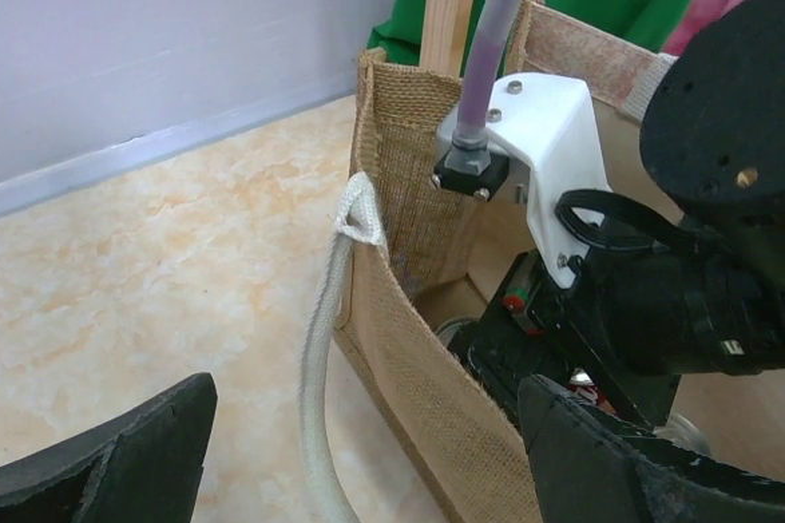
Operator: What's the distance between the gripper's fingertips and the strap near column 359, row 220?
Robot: Around 6.9 centimetres.
